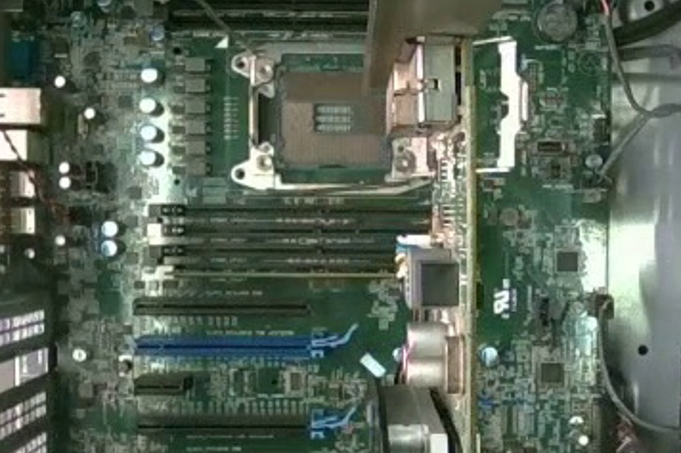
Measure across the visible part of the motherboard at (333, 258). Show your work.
Real size ~ 28.4 cm
Edges: (52, 262), (605, 256)
Apparent size = sqrt((605 - 52)**2 + (262 - 256)**2) = 553 px
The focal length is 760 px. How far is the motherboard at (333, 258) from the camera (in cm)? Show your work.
Depth = focal length * real size / apparent size = 760 * 28.4 / 553 = 39.0 cm
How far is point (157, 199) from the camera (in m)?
0.38
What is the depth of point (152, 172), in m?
0.38
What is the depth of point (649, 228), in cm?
40.3
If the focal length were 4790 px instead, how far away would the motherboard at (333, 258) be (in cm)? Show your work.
Depth = focal length * real size / apparent size = 4790 * 28.4 / 553 = 246.0 cm
